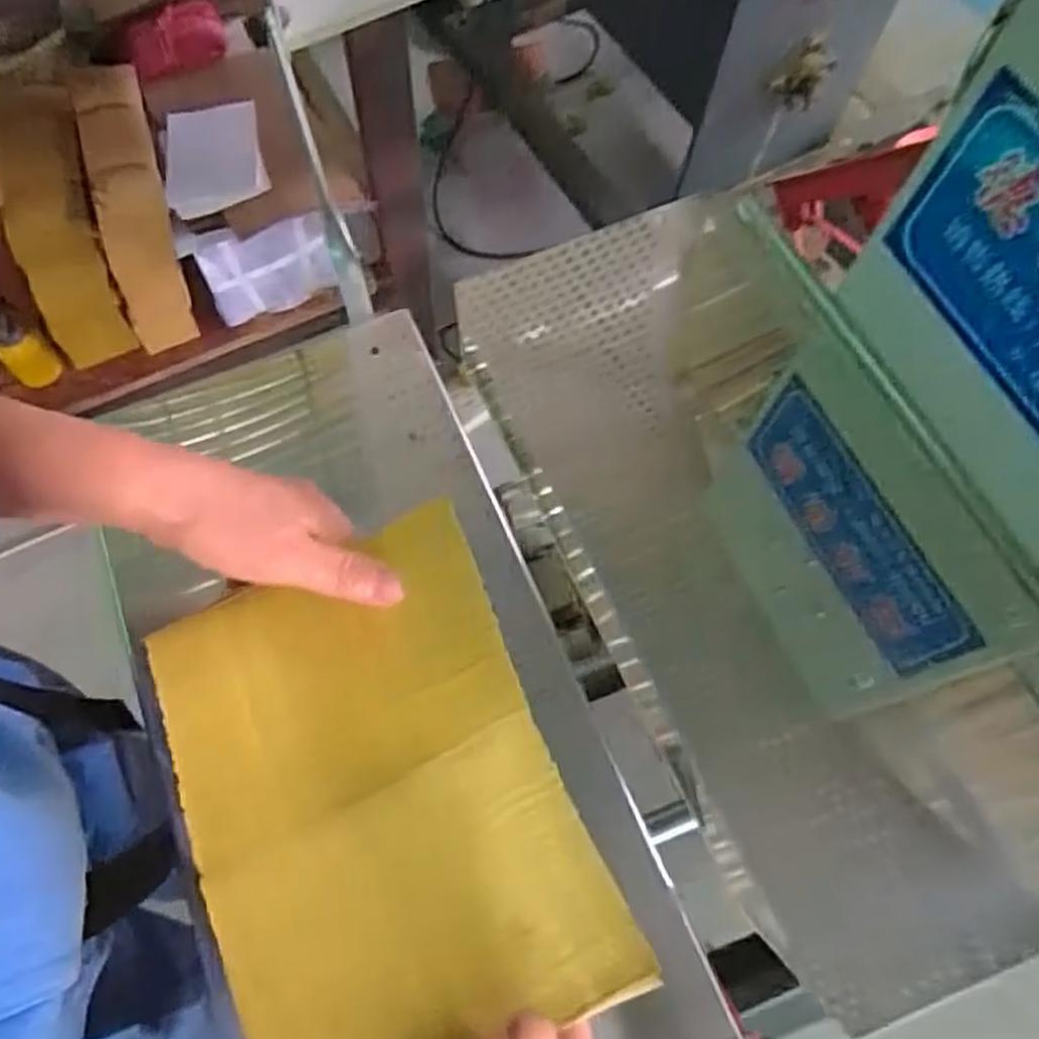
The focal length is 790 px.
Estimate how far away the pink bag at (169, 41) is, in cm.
98.1
